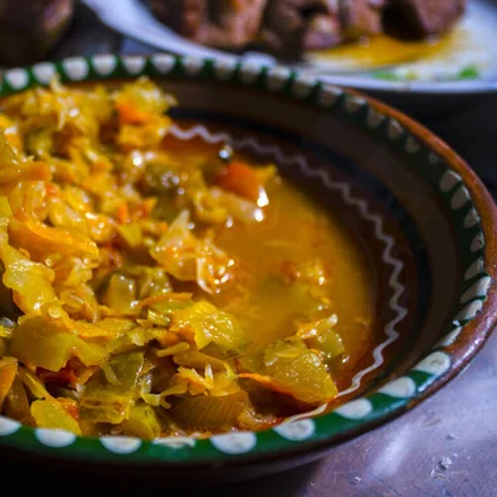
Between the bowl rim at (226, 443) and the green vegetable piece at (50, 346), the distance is 6.7 centimeters.
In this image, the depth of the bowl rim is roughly 28.6 centimeters.
